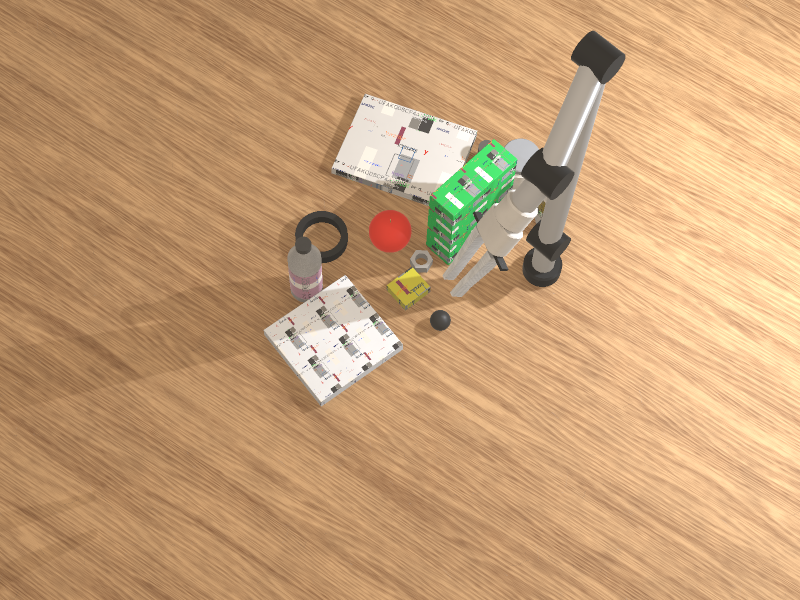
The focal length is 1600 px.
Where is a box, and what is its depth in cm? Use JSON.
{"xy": [408, 288], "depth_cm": 307.1}
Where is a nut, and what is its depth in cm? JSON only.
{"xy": [421, 255], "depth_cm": 311.4}
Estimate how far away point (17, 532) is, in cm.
287.9
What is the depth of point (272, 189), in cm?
318.1
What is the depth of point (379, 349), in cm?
301.5
